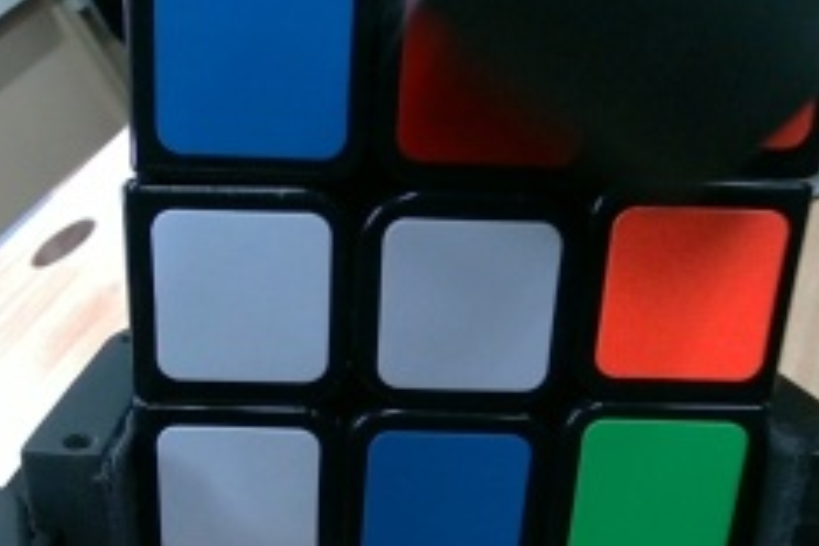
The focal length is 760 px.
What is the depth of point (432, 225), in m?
0.072
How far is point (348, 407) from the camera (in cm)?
8.0
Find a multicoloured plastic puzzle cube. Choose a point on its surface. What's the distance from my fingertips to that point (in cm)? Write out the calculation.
Where the fingertips would meet: pixel (399, 410), depth ~ 11.4 cm
Multicoloured plastic puzzle cube: pixel (456, 334), depth ~ 7.6 cm
Forward = object depth - fingertip depth = 7.6 - 11.4 = -3.8 cm
Right of the fingertips ~ 0.3 cm
Down from the fingertips ~ -1.0 cm
Straight-line distance = sqrt(forward**2 + right**2 + down**2) = sqrt((-3.8)**2 + 0.3**2 + (-1.0)**2) = 3.9 cm
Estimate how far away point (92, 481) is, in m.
0.075
